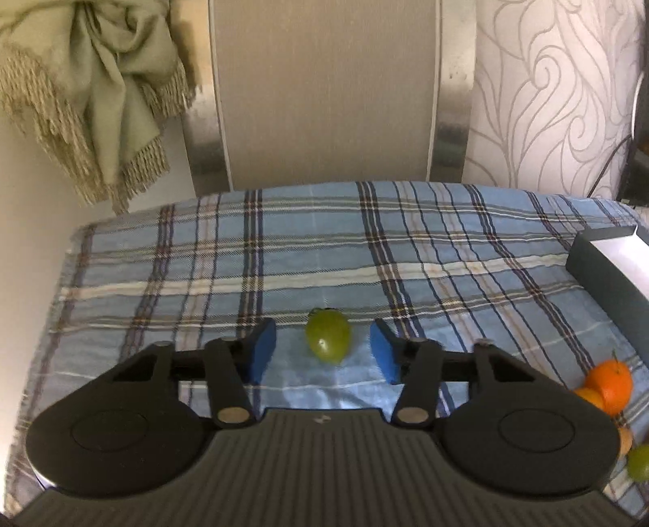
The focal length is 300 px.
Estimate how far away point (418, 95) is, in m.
0.346
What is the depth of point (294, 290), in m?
0.221
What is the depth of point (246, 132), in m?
0.365
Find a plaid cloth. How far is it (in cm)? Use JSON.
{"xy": [454, 264], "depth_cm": 24.1}
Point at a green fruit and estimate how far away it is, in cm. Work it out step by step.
Location: (327, 326)
Opposite edges: (328, 308), (328, 362)
Span in pixels = 362 - 308 = 54 px
Real span ≈ 3.2 cm
Distance = focal length · real span / span in pixels = 300 · 3.2 / 54 = 17.8 cm
